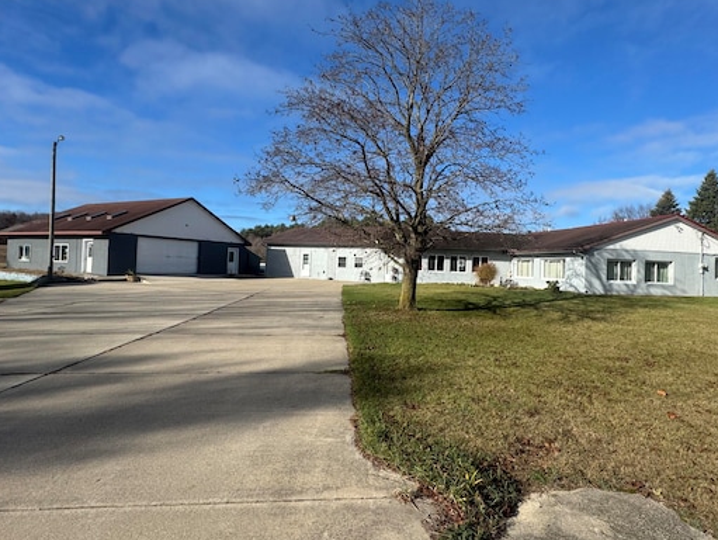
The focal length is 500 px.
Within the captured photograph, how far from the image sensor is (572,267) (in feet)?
89.1

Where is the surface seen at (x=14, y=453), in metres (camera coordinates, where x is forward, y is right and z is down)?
(4.14, -2.70, 1.44)

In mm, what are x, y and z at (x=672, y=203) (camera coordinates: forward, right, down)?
(65577, 42938, -9127)

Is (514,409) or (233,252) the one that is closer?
(514,409)

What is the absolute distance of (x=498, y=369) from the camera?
709cm

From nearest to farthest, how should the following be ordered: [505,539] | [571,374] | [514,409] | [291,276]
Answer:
[505,539]
[514,409]
[571,374]
[291,276]

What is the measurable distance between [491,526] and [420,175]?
10934mm

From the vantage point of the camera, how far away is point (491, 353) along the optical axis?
27.2 ft

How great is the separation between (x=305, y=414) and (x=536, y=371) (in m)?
3.47

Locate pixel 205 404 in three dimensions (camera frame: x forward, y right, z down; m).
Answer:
(5.51, -1.64, 1.44)

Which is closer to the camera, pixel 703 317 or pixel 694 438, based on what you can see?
pixel 694 438

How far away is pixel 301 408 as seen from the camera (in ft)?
17.8

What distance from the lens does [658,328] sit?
11.8 meters

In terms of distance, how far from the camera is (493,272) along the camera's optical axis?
106 feet

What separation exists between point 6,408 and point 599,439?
19.0ft

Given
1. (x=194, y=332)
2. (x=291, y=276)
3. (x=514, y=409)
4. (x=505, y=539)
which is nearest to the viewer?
(x=505, y=539)

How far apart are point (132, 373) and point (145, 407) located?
1.69 metres

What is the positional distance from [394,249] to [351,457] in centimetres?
985

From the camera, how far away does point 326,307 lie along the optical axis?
631 inches

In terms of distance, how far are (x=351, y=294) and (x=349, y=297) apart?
1.53 meters

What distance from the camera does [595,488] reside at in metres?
3.41

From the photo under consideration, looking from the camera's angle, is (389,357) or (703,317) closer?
(389,357)

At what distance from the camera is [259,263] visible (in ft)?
151
